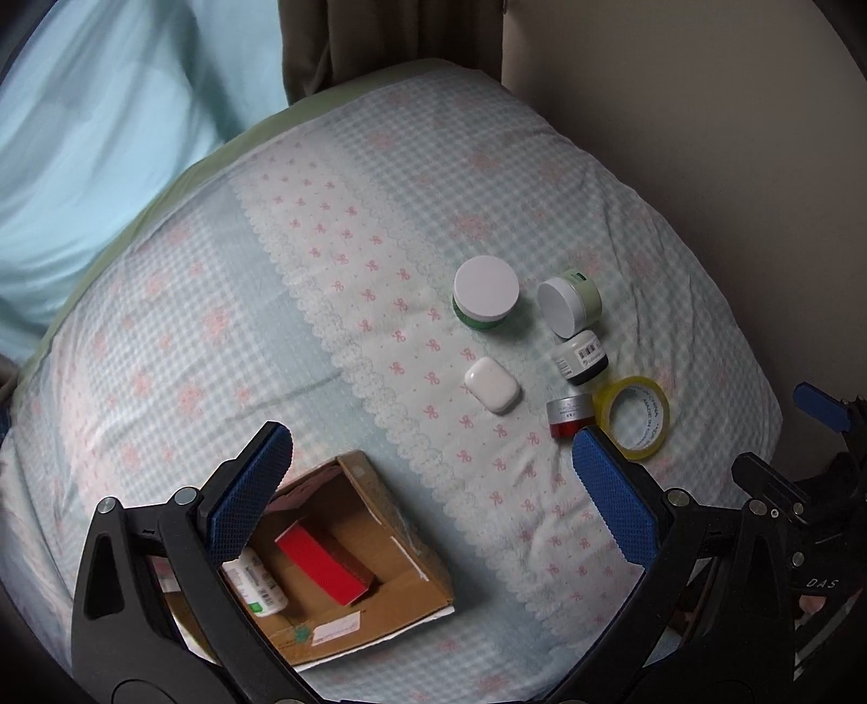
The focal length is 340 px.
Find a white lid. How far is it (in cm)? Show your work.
Location: (486, 282)
Edges: (453, 288), (518, 288)
Span in pixels = 518 − 453 = 65 px
Real span ≈ 6.8 cm
Depth = focal length × real span ÷ span in pixels = 340 × 6.8 ÷ 65 = 35.6 cm
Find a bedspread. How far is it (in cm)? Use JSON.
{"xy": [293, 294], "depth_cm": 38.5}
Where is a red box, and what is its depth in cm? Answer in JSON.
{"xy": [305, 543], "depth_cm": 27.3}
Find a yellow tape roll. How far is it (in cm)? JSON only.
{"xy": [642, 389], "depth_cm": 33.3}
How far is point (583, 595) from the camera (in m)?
0.281
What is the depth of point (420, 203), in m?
0.422
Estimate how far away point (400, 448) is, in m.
0.345
